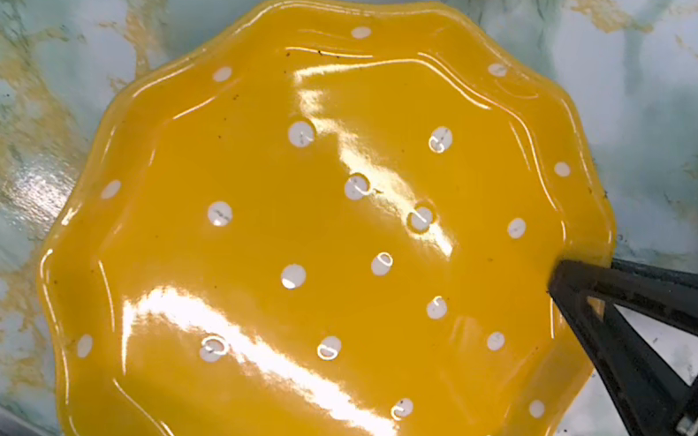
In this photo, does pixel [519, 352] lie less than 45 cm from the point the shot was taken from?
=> yes
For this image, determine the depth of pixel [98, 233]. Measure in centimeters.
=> 19.6 cm
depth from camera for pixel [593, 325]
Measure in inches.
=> 8.5 in
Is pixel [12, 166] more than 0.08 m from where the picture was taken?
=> yes
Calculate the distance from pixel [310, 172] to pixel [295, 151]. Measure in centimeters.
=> 0.9 cm
